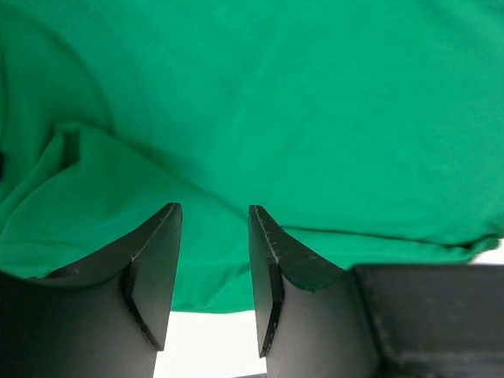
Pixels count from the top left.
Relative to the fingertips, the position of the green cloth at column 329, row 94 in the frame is higher.
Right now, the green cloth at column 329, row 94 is 12 cm from the gripper tips.
